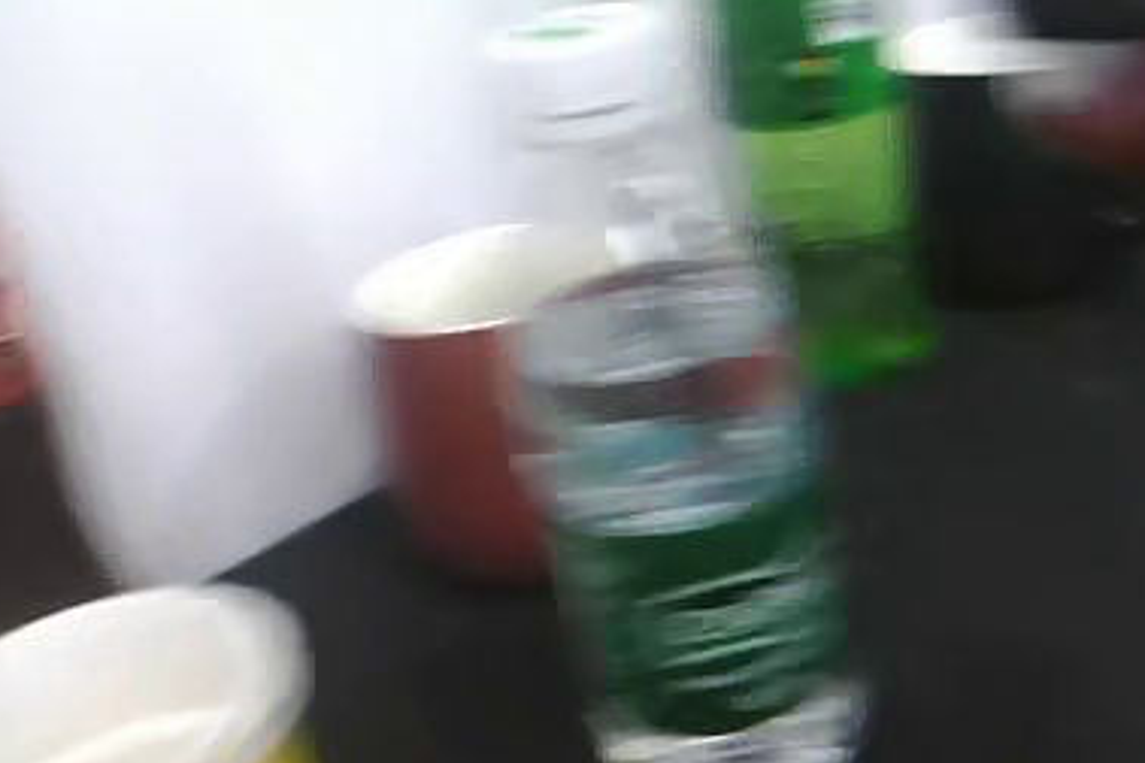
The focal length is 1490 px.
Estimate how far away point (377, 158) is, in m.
0.451
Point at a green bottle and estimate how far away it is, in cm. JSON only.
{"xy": [813, 104], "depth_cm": 43.2}
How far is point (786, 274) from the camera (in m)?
0.460
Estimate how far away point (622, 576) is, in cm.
28.6
